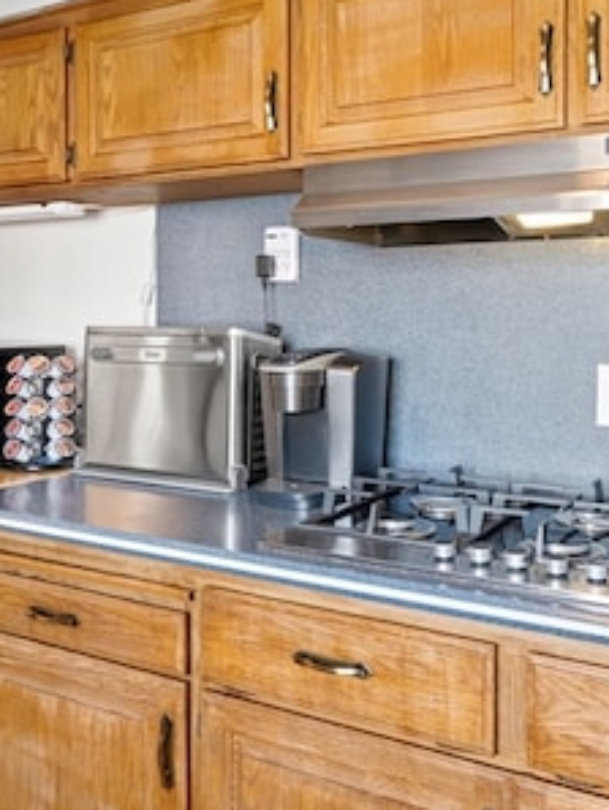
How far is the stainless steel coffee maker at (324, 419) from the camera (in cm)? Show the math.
Endpoints: (324, 349), (324, 491)
Actual size ~ 31.0 cm
Apparent size = 491 - 349 = 142 px
Focal length ~ 890 px
Distance from the camera = focal length * actual size / apparent size = 890 * 31.0 / 142 = 194.3 cm
